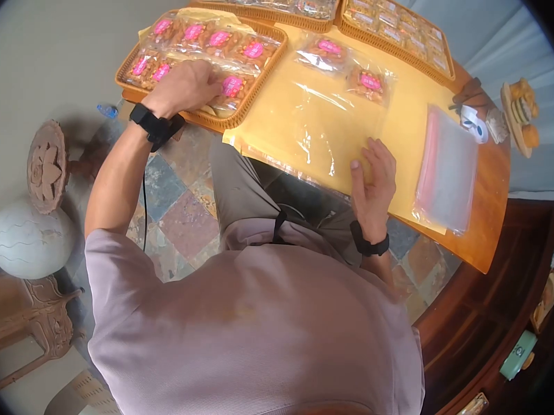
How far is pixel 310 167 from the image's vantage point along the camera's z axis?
37.9 cm

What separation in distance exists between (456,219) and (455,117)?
262mm

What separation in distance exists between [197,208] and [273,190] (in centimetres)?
42.8

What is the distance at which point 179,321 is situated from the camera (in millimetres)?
185

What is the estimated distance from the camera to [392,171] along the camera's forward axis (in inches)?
12.98

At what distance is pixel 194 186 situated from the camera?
3.643ft

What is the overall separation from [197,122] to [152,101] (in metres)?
0.167

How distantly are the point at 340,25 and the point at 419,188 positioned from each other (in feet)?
1.336

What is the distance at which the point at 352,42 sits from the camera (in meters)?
0.361

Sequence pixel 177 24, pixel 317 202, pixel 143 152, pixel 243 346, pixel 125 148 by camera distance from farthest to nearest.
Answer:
1. pixel 317 202
2. pixel 177 24
3. pixel 143 152
4. pixel 125 148
5. pixel 243 346

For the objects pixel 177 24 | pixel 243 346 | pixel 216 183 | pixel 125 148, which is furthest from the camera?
pixel 216 183

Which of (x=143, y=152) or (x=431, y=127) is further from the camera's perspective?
(x=431, y=127)

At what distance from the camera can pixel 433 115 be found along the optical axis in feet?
1.214

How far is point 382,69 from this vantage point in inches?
14.11

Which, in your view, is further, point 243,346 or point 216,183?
point 216,183

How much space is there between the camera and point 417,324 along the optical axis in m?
1.149

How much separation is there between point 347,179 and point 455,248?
1.174 feet

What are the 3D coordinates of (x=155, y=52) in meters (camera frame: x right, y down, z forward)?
(-0.268, -0.352, 0.324)

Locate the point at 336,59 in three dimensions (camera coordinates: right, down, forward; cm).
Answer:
(12.2, -28.8, 33.2)

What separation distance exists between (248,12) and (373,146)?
423mm

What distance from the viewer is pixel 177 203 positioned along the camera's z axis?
110.9cm

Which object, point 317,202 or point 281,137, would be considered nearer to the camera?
point 281,137

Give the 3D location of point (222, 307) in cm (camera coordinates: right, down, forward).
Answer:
(-6.0, 11.6, 22.1)
